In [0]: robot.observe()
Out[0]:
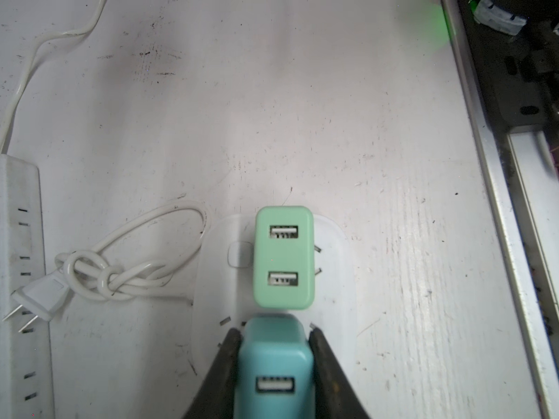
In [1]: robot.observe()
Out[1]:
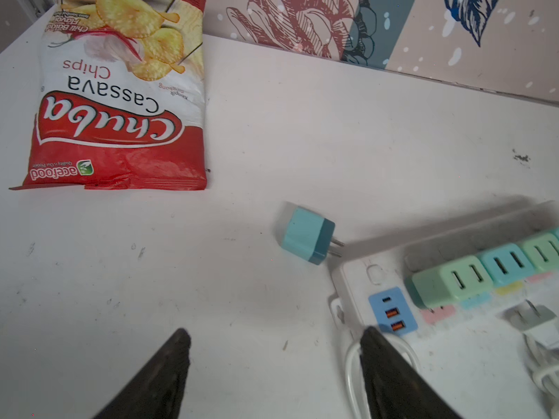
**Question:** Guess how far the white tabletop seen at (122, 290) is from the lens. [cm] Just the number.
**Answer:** 21.2

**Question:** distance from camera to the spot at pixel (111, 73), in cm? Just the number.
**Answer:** 24.9

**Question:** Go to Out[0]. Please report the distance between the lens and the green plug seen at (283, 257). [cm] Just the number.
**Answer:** 9.9

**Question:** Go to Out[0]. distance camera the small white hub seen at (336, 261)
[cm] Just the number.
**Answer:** 14.0

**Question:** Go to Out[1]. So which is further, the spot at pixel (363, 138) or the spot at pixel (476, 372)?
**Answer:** spot at pixel (363, 138)

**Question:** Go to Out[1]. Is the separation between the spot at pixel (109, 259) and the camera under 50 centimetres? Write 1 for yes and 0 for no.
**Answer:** 1

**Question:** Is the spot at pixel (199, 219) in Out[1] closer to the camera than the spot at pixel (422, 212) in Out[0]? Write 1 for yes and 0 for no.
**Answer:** 0

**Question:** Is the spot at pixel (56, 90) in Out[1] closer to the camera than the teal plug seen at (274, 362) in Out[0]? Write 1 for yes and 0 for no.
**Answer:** 0

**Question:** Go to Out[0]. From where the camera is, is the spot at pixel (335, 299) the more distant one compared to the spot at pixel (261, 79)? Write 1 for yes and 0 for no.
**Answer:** 0

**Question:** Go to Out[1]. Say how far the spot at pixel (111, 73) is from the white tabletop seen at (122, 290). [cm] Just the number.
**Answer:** 21.4

